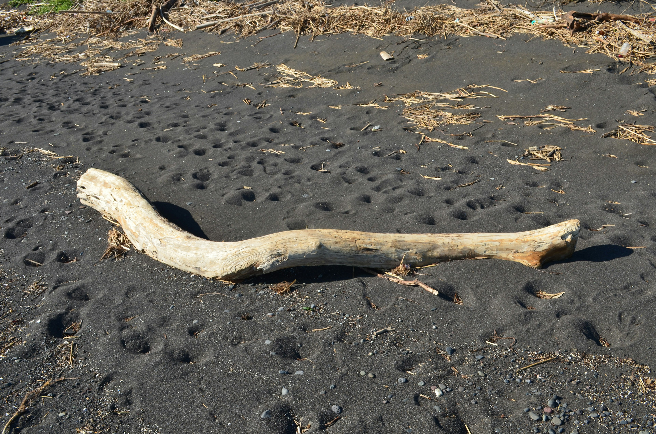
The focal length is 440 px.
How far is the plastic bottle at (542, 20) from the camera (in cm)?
659.8
